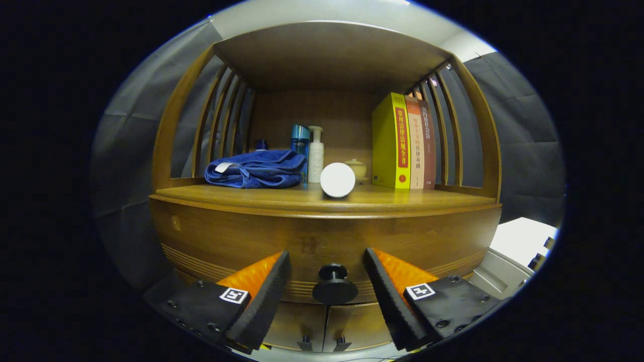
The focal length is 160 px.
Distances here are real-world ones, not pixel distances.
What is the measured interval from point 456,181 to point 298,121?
49.5cm

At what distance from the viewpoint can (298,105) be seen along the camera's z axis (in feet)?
1.629

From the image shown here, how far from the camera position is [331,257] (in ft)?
0.495

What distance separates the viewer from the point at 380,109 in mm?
416

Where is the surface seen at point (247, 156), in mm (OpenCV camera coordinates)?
(-152, -69, 290)

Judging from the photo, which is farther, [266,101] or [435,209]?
[266,101]

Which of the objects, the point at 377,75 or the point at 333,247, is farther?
the point at 377,75

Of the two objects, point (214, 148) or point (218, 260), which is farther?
point (214, 148)

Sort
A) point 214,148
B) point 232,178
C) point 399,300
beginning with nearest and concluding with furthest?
point 399,300 < point 232,178 < point 214,148

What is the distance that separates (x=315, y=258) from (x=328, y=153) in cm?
41.1

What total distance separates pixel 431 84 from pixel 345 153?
38.4 centimetres

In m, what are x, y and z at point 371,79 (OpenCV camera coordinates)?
(0.145, -0.394, 0.400)

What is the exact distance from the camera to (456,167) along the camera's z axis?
269 mm

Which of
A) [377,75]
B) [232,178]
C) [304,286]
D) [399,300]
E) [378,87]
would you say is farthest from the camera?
[378,87]

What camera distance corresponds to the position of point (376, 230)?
0.495ft

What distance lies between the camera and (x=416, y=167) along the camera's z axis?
1.140 feet

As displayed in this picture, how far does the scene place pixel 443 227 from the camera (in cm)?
15.5

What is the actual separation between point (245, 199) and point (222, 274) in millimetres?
124

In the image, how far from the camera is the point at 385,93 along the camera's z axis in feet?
1.582

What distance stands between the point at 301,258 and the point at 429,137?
0.416 meters

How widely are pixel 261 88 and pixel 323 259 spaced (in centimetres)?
61.2

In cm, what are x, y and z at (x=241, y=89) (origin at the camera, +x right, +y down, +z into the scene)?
(-26.1, -35.0, 37.1)

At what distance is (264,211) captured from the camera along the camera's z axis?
150 millimetres
